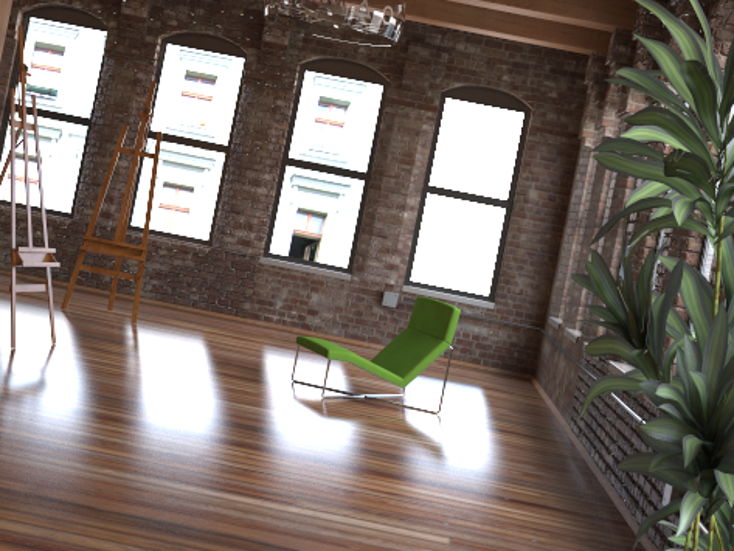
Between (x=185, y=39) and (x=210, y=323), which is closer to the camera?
(x=210, y=323)

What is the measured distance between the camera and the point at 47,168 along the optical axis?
14.3 metres

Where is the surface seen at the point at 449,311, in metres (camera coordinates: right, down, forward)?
(0.60, 0.26, 9.99)

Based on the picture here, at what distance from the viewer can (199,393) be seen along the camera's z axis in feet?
28.9

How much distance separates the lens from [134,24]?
45.7 ft

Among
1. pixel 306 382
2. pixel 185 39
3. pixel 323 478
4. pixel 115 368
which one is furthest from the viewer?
pixel 185 39

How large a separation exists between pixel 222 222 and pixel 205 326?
1578mm

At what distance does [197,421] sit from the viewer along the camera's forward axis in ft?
25.5

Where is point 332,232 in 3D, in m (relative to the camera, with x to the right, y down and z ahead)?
(-0.35, -0.45, 14.22)

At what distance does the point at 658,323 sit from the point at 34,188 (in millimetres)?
11650

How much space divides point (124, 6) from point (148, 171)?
5.60 feet

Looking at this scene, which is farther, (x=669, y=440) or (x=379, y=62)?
(x=379, y=62)

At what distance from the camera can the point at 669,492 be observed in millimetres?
6220

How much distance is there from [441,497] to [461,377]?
5913 mm

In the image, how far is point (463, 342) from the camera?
14052mm

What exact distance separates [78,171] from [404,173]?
3.40 m

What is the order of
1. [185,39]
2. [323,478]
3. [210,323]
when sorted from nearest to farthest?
1. [323,478]
2. [210,323]
3. [185,39]

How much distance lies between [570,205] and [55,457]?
8.35 metres

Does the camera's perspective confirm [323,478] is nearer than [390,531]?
No

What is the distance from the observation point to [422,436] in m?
8.82

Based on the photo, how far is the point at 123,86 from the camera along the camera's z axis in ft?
46.3

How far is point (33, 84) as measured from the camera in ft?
47.0

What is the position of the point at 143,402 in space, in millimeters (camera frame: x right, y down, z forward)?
(-1294, 733, 8044)
